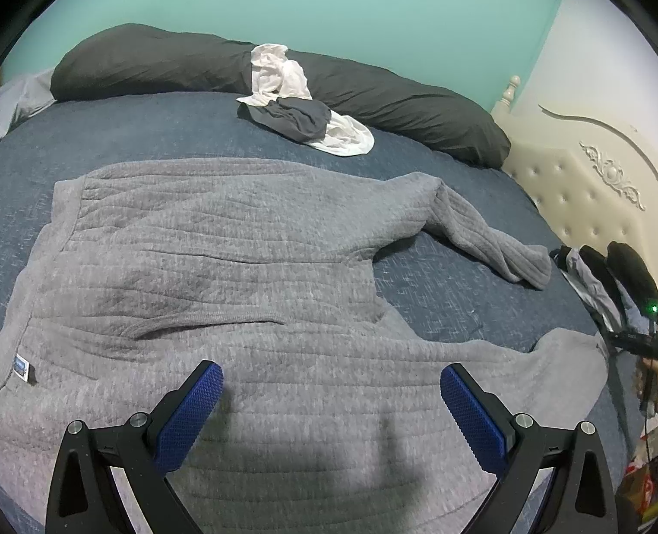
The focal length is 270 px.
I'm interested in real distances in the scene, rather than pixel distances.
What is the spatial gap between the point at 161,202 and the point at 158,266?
9.5 centimetres

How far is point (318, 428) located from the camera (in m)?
0.15

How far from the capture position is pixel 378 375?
0.573 ft

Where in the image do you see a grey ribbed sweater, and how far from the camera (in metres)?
[226,266], 0.187 metres

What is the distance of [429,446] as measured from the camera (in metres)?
0.16

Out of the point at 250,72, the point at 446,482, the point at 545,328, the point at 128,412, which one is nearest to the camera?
the point at 128,412

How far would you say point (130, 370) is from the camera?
11.9cm

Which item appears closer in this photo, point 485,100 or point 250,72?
point 250,72

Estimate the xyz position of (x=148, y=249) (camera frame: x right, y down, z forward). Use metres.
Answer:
(-0.124, -0.014, 0.153)

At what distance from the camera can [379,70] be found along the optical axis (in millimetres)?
803

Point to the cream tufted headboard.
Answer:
[589, 197]

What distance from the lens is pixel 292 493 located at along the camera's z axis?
11.5 centimetres

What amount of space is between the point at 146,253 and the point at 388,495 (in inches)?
9.19

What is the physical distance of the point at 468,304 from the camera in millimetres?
304

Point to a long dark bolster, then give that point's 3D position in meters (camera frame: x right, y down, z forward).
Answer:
[373, 98], at (0.140, -0.547, 0.728)

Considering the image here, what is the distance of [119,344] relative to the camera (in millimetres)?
123

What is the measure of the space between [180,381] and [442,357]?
0.19 metres

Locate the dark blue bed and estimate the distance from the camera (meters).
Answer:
(157, 120), 0.401 meters

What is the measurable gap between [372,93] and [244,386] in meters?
0.89

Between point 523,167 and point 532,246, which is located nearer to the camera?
point 532,246

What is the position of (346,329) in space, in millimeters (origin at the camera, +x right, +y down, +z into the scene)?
(13, 46, 191)
